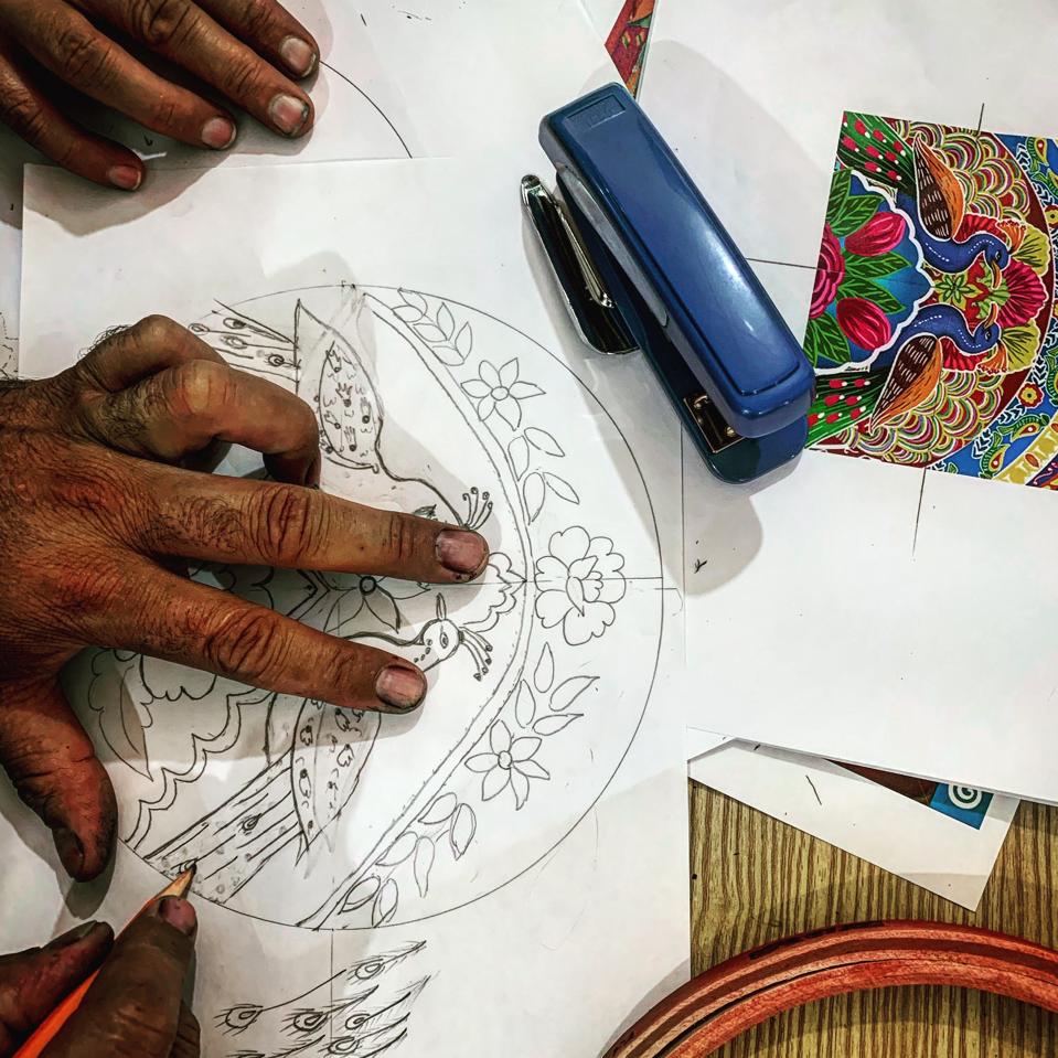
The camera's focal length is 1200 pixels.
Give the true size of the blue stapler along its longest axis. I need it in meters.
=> 0.122
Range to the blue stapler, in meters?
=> 0.344
